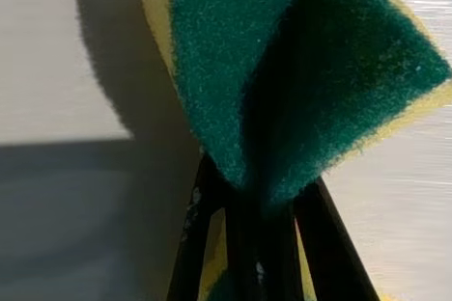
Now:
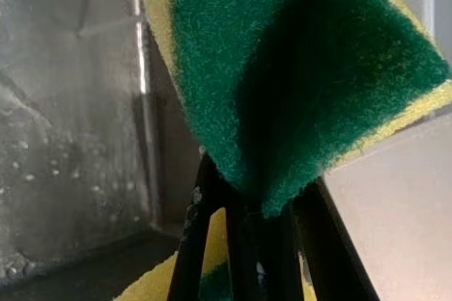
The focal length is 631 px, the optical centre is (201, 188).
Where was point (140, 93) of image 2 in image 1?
out of view
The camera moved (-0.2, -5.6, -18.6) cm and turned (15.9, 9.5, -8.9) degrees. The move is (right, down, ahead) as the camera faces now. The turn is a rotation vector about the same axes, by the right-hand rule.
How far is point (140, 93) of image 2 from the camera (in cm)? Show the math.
Match in image 1: out of view, so can't triangulate
Depth ≈ 66.5 cm
